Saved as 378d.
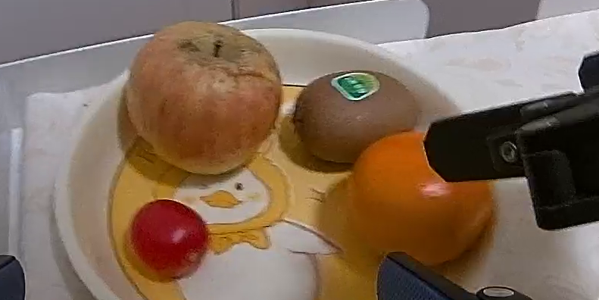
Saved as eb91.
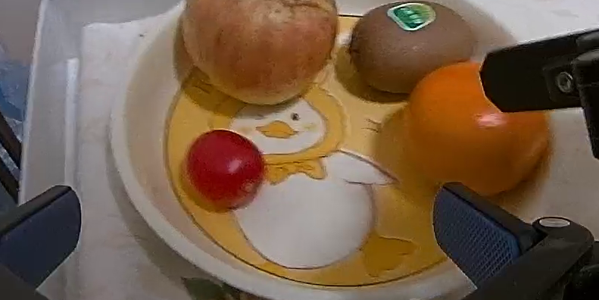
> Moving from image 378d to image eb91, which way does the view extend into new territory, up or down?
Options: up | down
down
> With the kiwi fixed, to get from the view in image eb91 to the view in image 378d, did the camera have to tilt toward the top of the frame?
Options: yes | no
yes
